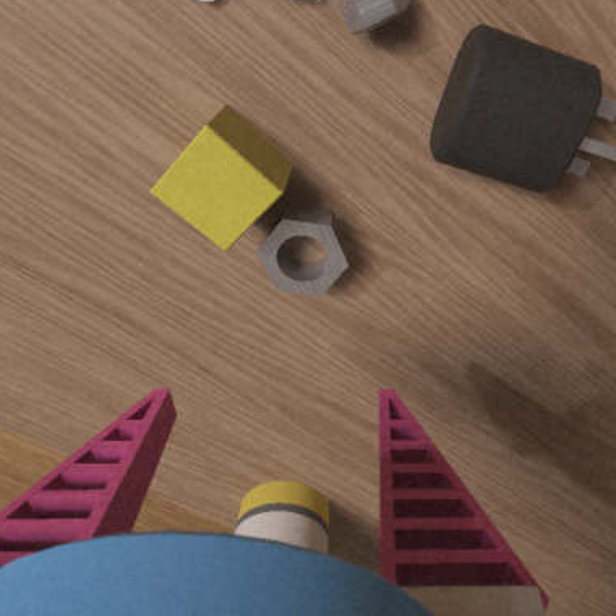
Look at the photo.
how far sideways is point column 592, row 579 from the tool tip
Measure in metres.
0.177 m to the right, roughly.
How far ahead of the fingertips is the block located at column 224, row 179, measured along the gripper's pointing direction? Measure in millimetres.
Close to 78 mm.
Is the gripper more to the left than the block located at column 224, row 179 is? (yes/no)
No
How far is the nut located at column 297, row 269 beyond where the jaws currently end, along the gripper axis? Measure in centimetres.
Approximately 10.1 cm.
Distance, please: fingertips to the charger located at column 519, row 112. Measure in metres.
The gap is 0.115 m.
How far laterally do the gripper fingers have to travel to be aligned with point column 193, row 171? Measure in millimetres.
It comes to 36 mm to the left.
